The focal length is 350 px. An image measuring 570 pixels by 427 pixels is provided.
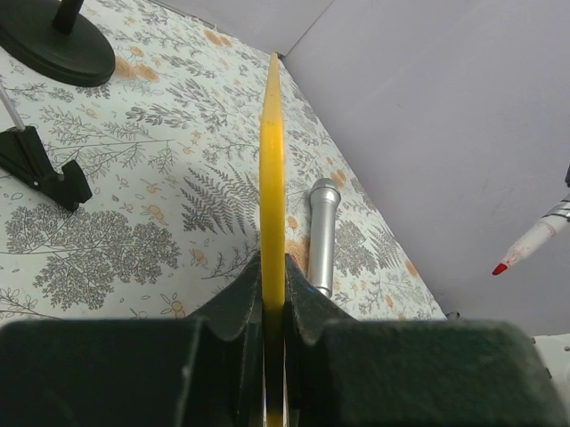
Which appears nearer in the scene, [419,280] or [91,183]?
[91,183]

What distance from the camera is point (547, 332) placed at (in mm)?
653

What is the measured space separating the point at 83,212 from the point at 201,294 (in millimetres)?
120

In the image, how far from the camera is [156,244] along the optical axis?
0.31 metres

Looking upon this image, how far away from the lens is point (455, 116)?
2.297 feet

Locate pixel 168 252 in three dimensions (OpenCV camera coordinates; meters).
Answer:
(-0.099, 0.032, 0.316)

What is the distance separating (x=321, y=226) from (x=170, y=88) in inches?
10.79

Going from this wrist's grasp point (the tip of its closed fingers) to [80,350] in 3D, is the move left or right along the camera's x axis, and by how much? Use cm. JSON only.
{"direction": "left", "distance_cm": 1.7}

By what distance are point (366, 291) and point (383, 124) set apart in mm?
420

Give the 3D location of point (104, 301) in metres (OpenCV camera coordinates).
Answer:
(-0.126, 0.061, 0.252)

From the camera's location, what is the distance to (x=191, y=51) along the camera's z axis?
559 mm

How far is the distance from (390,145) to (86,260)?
0.68 m

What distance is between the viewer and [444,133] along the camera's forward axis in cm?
71.4

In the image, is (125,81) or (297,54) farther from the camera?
(297,54)

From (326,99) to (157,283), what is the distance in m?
0.70

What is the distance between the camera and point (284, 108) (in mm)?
707

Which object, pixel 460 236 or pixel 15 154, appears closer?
pixel 15 154

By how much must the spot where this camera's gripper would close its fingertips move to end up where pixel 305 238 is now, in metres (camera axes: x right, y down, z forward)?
(0.041, 0.013, 0.343)

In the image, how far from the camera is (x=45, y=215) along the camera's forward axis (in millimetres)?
255

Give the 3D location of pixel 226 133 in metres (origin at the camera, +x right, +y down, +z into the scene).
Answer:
(-0.073, -0.118, 0.496)

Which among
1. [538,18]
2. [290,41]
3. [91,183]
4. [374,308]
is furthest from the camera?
[290,41]

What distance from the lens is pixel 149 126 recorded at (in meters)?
0.39

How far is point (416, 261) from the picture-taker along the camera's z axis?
0.77 meters

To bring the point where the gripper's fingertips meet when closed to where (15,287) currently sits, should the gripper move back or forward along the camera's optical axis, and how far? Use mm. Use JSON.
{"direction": "forward", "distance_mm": 69}

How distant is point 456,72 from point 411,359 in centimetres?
80.3

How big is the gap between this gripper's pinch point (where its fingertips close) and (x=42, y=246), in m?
0.19

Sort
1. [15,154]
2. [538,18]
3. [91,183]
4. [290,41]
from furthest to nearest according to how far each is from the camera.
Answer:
[290,41]
[538,18]
[91,183]
[15,154]
